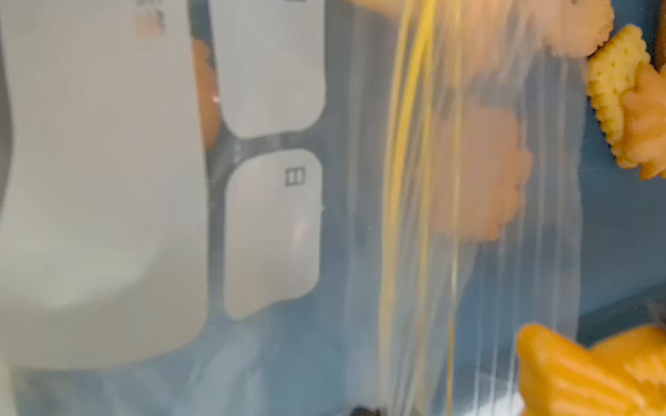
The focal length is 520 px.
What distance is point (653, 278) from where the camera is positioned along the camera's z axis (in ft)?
0.717

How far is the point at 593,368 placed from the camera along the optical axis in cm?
10.1

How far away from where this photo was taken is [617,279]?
0.689 ft

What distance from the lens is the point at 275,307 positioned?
157mm

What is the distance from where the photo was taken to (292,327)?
16.0 cm

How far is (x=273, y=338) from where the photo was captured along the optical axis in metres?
0.159

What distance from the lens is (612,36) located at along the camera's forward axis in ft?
0.627
